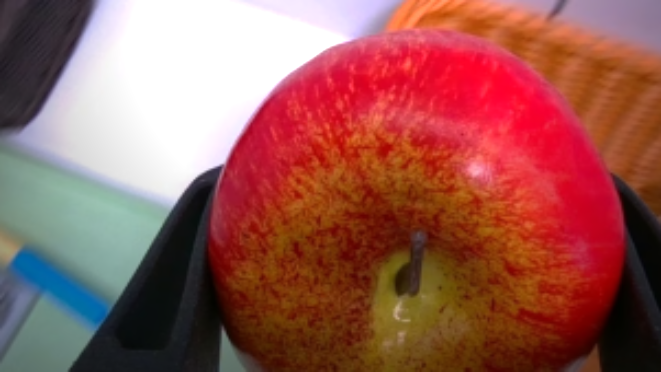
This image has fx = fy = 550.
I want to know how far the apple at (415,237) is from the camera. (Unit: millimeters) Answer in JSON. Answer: {"estimate_mm": 83}
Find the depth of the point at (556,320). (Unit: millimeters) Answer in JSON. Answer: {"estimate_mm": 82}
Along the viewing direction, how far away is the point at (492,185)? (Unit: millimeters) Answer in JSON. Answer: {"estimate_mm": 77}
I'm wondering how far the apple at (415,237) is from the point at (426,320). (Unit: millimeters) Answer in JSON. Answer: {"estimate_mm": 14}
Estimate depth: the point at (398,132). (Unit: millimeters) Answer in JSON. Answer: {"estimate_mm": 79}
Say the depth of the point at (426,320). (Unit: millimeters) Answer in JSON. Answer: {"estimate_mm": 86}
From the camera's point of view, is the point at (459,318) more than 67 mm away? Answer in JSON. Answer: {"estimate": true}
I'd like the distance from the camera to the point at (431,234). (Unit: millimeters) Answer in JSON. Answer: {"estimate_mm": 83}
